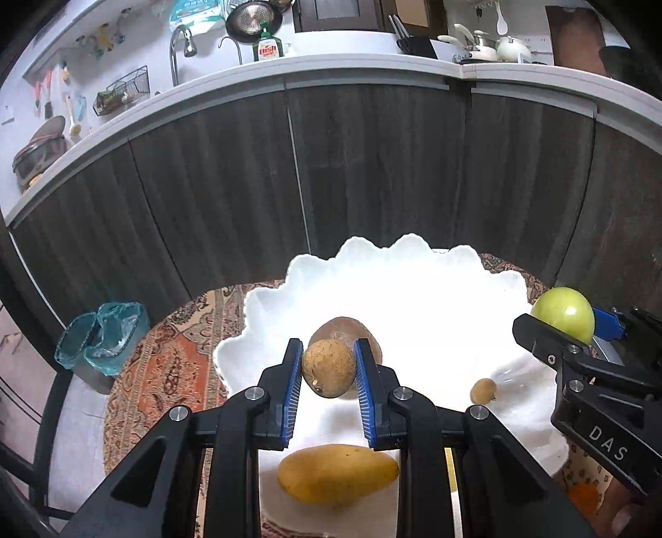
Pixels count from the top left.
[request] Which is farther from the spot the photo was taken from, the surface at x=293, y=356 or the surface at x=221, y=268?
[reply] surface at x=221, y=268
[request] I'm wondering how far the surface at x=306, y=135 is from the surface at x=416, y=376. Answer in cm.
[reply] 51.5
[request] Please compare the surface at x=416, y=376 and the surface at x=306, y=135 and say which is nearer to the camera.
[reply] surface at x=416, y=376
[request] i need the depth for the surface at x=460, y=282
Answer in cm.
[reply] 24.1
[request] What's the camera's distance to the surface at x=386, y=440 in cm?
[reply] 6.1
[request] need distance the surface at x=460, y=282 to the surface at x=221, y=268
Answer in cm.
[reply] 62.0
